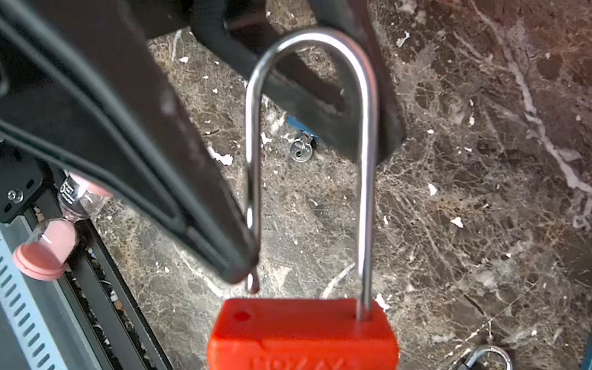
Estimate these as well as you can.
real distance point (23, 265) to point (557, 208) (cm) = 42
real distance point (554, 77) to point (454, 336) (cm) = 18
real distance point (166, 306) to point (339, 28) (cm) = 30
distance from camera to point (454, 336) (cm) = 26
